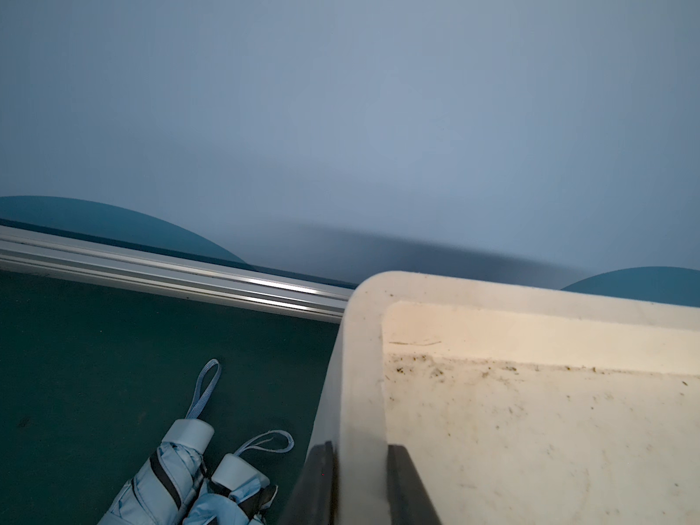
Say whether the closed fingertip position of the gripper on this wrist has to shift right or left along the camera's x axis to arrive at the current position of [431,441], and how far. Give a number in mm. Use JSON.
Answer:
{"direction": "right", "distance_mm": 29}

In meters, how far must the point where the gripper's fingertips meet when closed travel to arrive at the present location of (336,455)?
0.013

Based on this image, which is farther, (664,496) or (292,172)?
(292,172)

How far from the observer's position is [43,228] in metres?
0.367

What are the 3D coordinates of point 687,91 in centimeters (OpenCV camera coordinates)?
(25.5, -12.1, 22.3)

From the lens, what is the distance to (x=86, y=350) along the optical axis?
34.2 centimetres

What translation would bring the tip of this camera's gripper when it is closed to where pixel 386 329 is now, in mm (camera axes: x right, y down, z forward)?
(12, -30, 33)

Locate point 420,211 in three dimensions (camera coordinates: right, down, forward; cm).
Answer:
(7.6, -4.9, 31.5)

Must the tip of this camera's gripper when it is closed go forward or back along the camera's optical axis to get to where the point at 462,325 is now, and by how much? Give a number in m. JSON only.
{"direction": "forward", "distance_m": 0.036}

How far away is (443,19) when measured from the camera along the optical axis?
0.210 m

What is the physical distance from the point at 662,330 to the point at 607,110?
0.186 meters

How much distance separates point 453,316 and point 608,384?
0.099 meters

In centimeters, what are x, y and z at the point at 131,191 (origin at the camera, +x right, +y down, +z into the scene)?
(-23.4, -7.0, 33.2)

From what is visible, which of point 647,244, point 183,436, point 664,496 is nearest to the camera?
point 664,496

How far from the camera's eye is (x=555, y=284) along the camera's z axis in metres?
0.371

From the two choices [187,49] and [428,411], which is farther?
[187,49]

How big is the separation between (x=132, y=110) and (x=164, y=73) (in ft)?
0.164

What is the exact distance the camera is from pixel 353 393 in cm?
9.2

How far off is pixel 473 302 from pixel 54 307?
48.3cm

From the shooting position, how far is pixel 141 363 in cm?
34.1

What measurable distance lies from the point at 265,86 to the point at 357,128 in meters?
0.079

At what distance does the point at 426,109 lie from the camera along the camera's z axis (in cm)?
24.8

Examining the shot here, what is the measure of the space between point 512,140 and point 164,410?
0.423 metres

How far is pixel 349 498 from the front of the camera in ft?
0.239

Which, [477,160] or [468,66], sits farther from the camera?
[477,160]

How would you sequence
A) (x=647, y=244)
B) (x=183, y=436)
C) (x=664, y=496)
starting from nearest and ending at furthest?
1. (x=664, y=496)
2. (x=183, y=436)
3. (x=647, y=244)

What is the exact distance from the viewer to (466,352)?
0.451 feet
